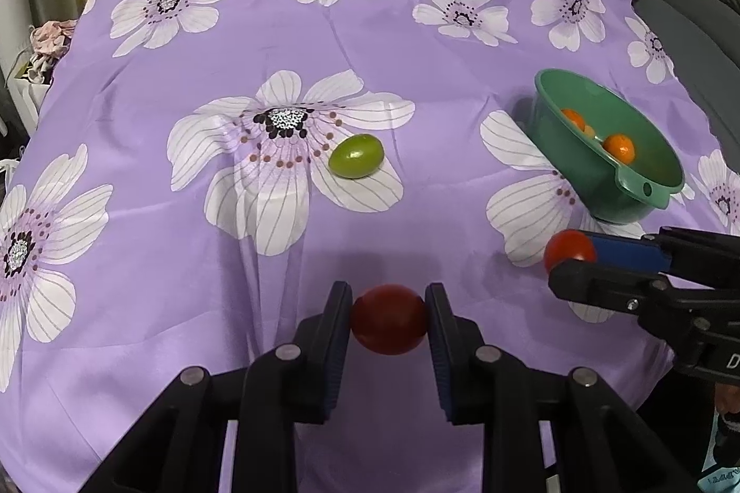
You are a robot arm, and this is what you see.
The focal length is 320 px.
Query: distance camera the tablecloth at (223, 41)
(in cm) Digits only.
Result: 38.6
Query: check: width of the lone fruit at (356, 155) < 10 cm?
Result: yes
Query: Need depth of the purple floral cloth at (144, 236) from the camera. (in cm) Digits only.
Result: 19.0
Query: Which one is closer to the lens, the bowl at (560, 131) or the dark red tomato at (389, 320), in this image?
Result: dark red tomato
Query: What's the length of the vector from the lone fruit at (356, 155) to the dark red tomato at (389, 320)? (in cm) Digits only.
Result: 16.7
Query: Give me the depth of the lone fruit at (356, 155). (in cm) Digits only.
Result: 24.8
